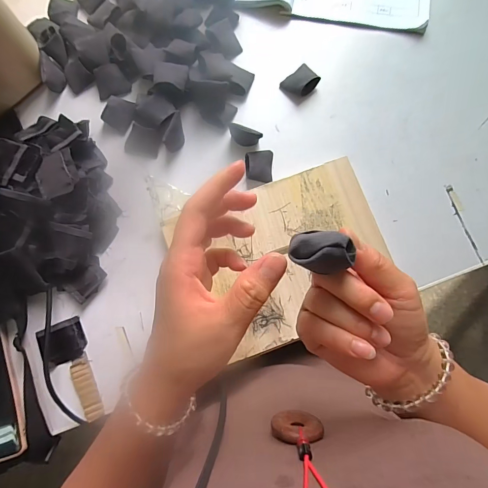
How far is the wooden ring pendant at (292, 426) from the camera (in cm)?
23.8
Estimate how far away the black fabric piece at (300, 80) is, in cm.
43.9
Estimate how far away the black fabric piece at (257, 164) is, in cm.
41.5
